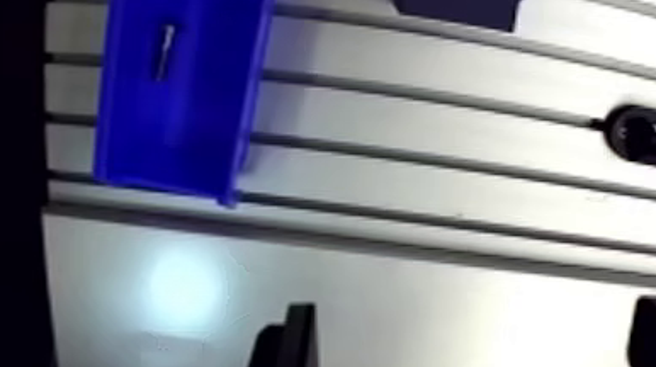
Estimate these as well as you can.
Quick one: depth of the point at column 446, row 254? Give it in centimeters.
52.7 centimeters
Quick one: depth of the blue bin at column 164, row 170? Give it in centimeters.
48.8 centimeters
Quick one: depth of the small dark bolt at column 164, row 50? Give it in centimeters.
47.0 centimeters
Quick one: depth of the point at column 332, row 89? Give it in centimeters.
48.8 centimeters
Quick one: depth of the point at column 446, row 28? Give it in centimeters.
47.1 centimeters
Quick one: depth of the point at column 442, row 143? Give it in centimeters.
49.8 centimeters
